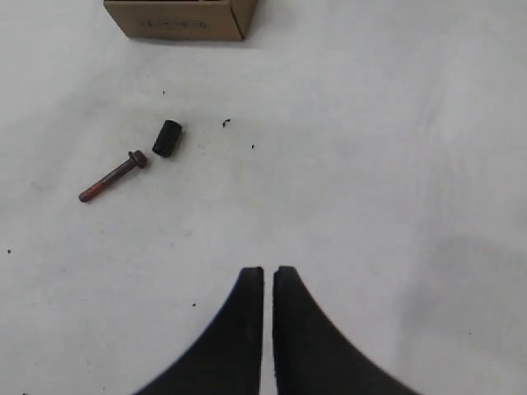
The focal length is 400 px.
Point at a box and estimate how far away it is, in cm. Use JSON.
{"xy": [194, 20], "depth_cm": 41.6}
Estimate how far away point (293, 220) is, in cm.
33.4
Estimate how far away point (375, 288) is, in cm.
29.8
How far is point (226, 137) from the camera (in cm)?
38.2
